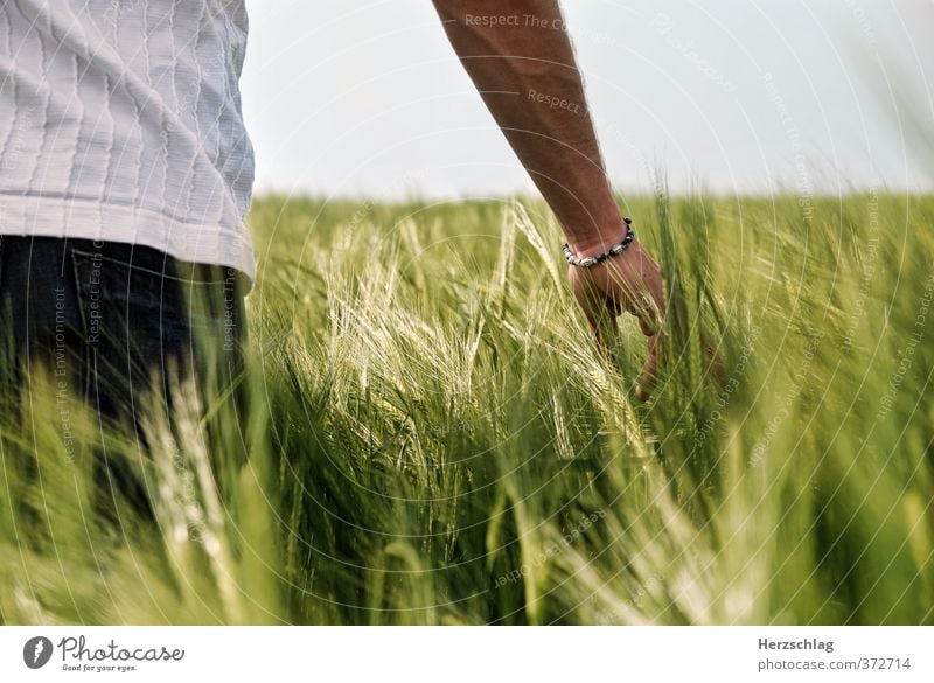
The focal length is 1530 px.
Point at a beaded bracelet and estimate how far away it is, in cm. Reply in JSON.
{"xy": [603, 256], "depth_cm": 145.2}
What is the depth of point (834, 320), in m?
1.243
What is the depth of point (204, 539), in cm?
121.6
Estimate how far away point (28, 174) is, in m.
1.349
